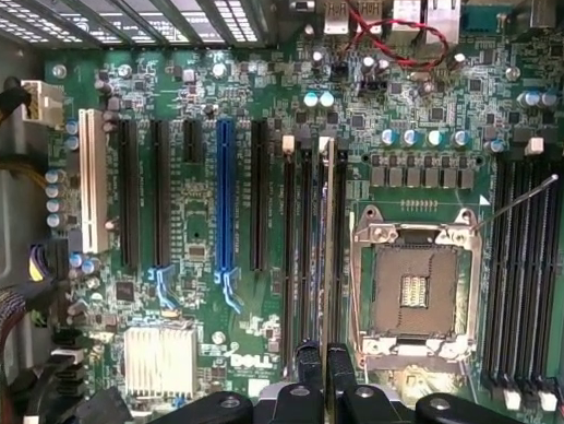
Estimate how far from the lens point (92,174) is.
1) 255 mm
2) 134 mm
1)
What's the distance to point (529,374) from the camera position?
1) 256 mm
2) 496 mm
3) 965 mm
1)
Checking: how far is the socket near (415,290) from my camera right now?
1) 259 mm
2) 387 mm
1)
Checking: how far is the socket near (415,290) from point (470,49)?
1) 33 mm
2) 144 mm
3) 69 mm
2)
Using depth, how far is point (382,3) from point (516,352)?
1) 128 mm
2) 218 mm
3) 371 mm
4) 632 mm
2)
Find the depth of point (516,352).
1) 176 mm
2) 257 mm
2)
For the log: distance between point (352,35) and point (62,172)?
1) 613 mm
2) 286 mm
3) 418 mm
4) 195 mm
4)
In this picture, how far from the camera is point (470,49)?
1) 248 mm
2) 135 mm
1)
